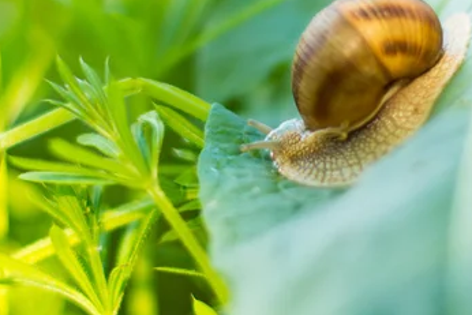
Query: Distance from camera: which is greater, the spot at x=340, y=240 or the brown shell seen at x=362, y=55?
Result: The brown shell seen at x=362, y=55
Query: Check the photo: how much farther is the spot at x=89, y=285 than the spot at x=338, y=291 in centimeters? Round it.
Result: Around 4 cm
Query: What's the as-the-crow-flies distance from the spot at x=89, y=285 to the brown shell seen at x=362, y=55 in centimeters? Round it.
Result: Around 8 cm
